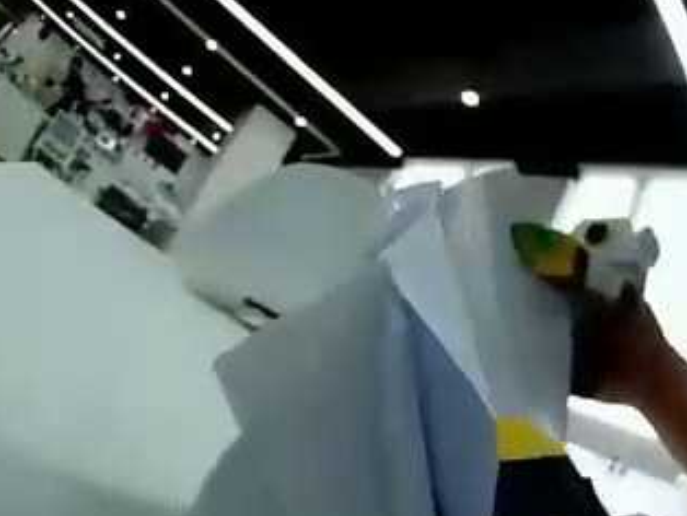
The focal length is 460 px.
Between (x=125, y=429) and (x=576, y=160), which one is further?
(x=576, y=160)

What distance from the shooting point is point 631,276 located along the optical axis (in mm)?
326

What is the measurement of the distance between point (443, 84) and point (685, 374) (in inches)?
152.32

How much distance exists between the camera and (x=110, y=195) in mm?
3305

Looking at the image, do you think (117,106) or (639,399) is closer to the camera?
(639,399)

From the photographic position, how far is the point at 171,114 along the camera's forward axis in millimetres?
5953

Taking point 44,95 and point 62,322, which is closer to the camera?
point 62,322

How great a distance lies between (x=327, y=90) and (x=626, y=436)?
13.017 ft

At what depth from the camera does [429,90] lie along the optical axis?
3.938 meters

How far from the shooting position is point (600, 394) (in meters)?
0.328

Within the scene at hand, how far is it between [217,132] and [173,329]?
627.2 cm

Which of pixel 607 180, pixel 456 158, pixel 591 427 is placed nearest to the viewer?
pixel 591 427

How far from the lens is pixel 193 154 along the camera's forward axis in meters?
6.156

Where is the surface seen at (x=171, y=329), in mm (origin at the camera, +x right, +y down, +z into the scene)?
(-187, 79, 471)

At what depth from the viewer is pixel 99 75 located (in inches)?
212.30

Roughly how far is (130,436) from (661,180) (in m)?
3.580

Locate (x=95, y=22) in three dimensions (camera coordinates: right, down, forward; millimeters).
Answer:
(-3711, -3080, 5239)

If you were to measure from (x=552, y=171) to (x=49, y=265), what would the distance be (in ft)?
12.909

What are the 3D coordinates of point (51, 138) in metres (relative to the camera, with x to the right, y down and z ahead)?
(-3.450, -1.193, 4.424)

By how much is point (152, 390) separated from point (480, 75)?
3.688 metres

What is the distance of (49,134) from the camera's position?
4.418m

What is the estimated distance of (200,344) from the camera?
1.611 feet

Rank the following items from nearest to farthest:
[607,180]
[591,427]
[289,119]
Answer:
[591,427] < [607,180] < [289,119]
